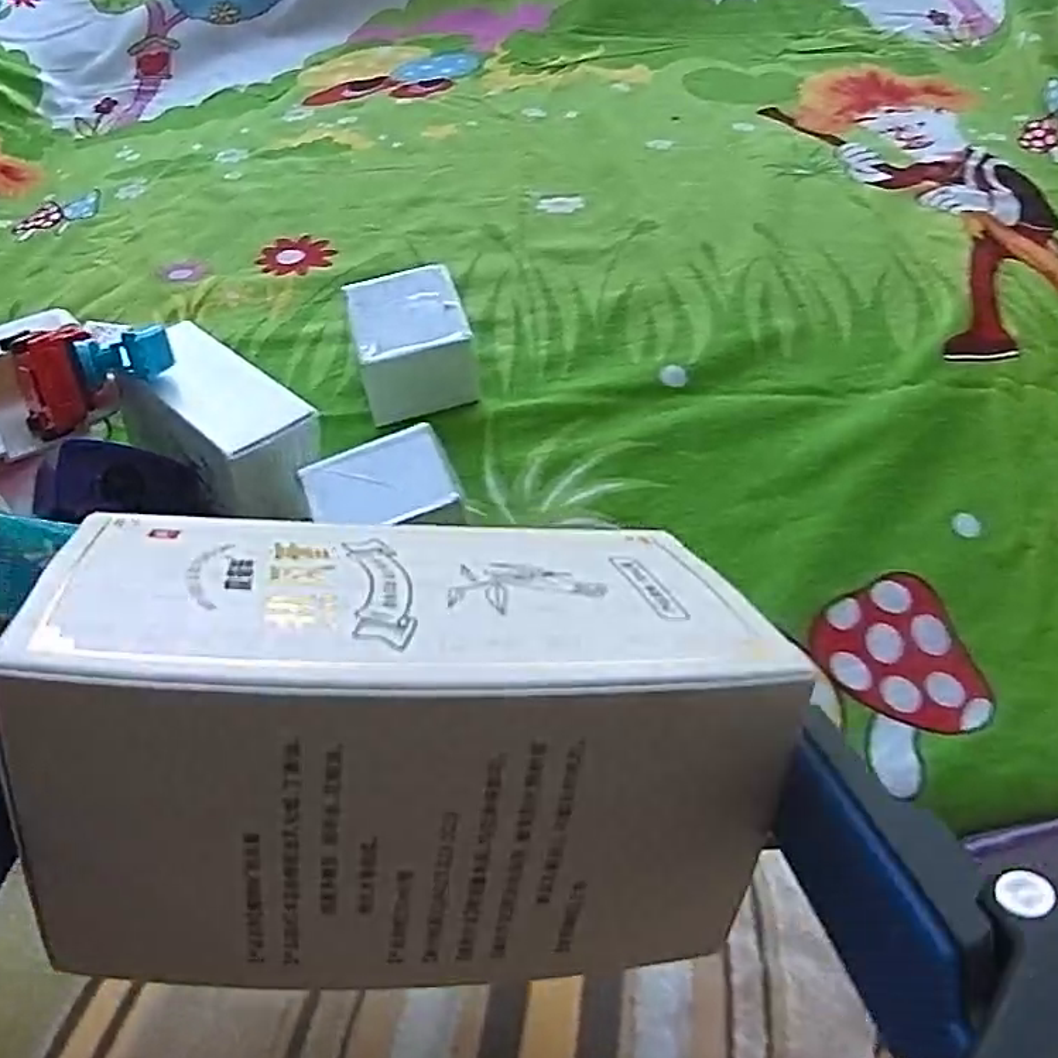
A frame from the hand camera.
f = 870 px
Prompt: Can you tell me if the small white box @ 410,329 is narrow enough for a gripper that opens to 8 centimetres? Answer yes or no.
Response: yes

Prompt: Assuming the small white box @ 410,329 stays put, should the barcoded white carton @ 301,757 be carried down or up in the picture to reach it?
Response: up

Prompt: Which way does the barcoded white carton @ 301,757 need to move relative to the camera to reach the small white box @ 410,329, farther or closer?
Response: farther

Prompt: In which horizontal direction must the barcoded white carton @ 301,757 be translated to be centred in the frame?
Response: right

